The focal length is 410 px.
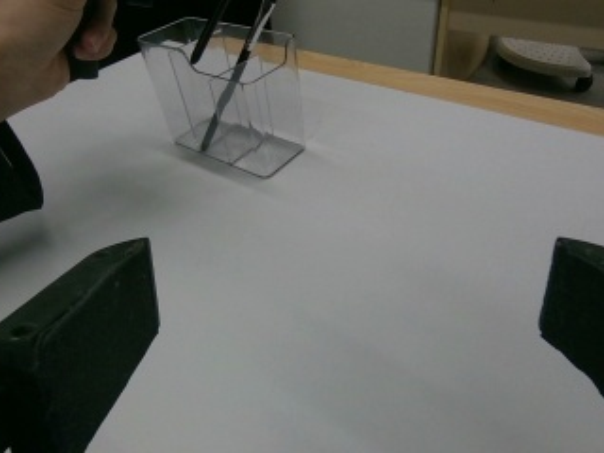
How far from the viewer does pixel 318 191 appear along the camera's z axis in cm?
33.2

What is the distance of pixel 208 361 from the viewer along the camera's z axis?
23.1 centimetres

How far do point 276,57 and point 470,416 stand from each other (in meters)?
0.28

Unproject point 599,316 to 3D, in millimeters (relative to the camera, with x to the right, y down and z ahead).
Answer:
(58, 18, 79)

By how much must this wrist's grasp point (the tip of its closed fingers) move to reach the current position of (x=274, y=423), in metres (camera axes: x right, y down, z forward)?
(-0.025, 0.091, 0.090)

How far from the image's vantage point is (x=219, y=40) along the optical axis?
0.36m

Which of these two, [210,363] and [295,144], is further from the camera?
[295,144]

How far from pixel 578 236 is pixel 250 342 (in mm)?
227

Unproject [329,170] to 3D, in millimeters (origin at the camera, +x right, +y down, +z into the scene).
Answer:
(24, -48, 352)

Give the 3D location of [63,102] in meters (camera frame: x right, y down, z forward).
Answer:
(-0.293, -0.152, 0.507)

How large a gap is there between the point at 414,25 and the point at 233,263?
138.8cm

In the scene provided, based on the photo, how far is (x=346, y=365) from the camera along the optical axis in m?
0.22

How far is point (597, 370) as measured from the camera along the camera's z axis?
3.17 inches

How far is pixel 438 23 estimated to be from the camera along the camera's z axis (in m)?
1.36

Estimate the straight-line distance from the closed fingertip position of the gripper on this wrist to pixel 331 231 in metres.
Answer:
0.19

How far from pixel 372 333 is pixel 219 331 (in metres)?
0.09

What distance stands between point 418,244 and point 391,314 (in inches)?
2.42

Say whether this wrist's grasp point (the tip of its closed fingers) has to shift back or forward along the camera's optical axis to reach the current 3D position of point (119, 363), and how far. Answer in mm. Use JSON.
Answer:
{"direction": "back", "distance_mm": 34}

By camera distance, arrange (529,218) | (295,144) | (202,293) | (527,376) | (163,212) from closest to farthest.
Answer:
(527,376) < (202,293) < (529,218) < (163,212) < (295,144)

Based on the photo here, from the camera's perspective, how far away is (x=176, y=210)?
13.06 inches

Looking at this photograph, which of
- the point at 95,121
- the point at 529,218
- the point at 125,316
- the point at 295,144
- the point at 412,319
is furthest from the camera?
the point at 95,121

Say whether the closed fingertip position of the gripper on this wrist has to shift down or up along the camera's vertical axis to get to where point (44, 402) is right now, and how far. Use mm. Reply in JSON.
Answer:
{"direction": "down", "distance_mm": 19}

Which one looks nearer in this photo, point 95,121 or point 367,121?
point 367,121

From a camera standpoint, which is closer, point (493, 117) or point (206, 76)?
point (206, 76)

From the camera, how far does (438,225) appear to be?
29.2 centimetres

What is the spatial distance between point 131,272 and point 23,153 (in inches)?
11.66

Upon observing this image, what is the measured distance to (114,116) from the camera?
0.47 metres
